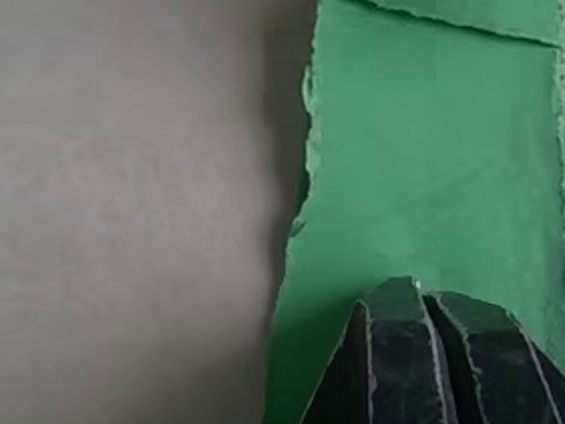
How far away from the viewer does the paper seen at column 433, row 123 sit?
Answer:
~11.6 centimeters
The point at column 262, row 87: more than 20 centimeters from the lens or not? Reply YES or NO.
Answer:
NO
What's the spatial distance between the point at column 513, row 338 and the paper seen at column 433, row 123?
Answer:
~4.5 centimeters
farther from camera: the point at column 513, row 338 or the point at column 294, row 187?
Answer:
The point at column 294, row 187
